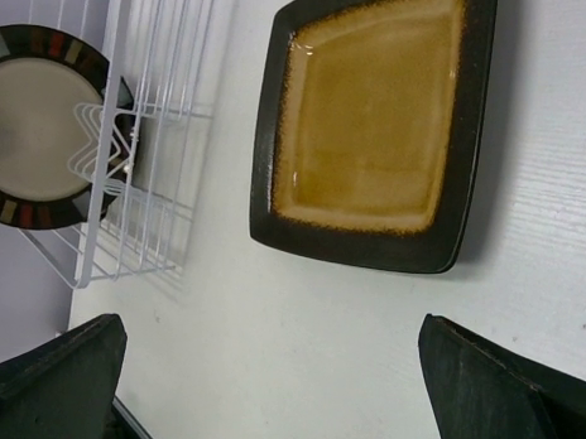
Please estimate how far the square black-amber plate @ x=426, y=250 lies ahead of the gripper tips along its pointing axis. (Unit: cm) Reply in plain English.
11.2 centimetres along the approach axis.
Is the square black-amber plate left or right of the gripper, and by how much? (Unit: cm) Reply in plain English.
Roughly 9.2 centimetres right.
